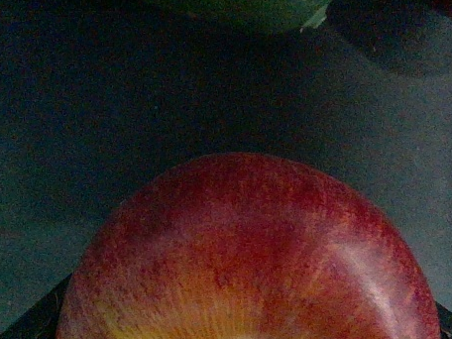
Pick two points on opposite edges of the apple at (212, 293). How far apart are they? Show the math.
Real size ≈ 6.4 cm
Edge pixels: (66, 293), (430, 293)
Size in pixels = 430 - 66 = 364 px
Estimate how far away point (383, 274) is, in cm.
6.3
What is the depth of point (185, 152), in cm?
12.9
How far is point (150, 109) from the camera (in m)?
0.13
